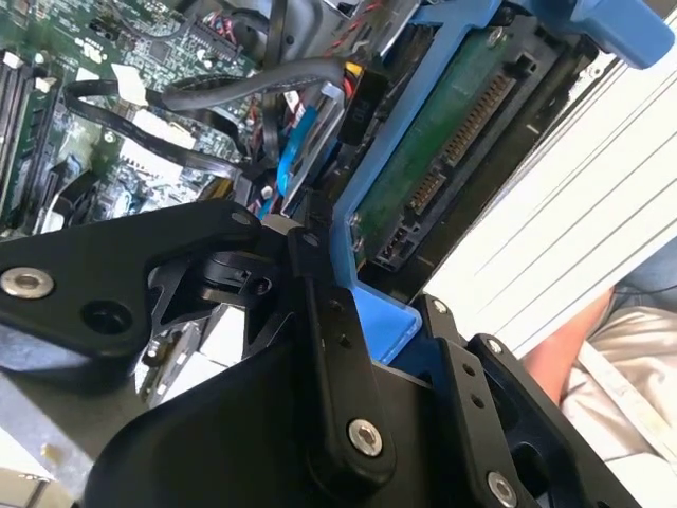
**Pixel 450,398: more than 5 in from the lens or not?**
No.

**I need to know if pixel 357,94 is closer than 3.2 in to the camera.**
No.

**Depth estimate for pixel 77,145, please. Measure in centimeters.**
About 32.0 cm.

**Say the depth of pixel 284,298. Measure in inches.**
About 3.9 in.

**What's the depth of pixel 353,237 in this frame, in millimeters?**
About 134 mm.

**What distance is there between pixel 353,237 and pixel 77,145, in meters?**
About 0.288 m.

